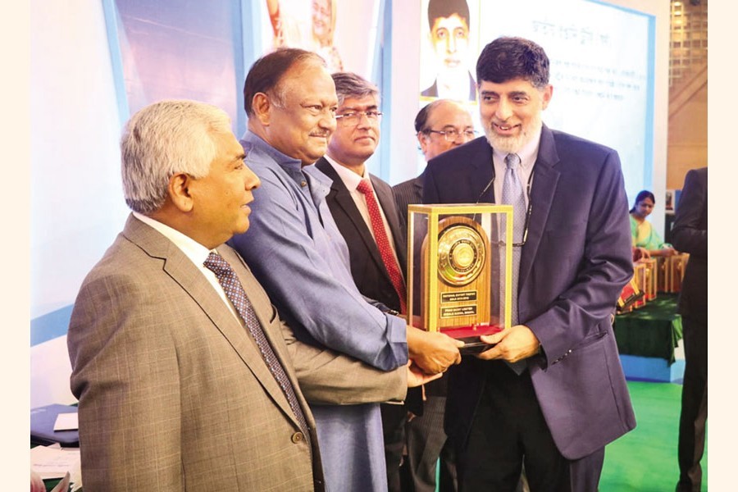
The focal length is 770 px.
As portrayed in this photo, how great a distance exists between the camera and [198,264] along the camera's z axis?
1.74 metres

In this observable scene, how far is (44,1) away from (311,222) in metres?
1.64

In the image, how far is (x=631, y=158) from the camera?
864cm

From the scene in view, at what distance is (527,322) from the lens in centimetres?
240

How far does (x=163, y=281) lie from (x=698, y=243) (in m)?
3.05

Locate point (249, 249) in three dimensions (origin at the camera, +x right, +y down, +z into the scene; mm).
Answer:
(-315, 10, 2033)

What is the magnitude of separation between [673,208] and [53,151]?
789cm

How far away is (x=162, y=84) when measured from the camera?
3.55 meters

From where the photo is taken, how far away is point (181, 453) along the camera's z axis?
1614 millimetres

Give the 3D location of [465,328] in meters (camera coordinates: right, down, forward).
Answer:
(0.30, 0.26, 2.40)

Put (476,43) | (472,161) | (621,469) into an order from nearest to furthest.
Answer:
1. (472,161)
2. (621,469)
3. (476,43)

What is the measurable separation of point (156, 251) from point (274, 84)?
720mm

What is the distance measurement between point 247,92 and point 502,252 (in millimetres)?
923

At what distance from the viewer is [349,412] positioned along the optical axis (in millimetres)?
2135

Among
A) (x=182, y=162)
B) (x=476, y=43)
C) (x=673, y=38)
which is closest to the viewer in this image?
(x=182, y=162)

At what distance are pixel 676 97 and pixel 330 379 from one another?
32.1ft

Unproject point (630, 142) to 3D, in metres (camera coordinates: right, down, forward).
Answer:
(2.90, -1.15, 8.53)

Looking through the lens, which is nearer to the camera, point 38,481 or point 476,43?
point 38,481

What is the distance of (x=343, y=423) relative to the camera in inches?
83.7

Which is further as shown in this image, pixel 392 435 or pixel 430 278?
pixel 392 435

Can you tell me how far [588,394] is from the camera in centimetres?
248

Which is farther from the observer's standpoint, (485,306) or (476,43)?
(476,43)

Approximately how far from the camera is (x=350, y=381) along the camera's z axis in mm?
2047
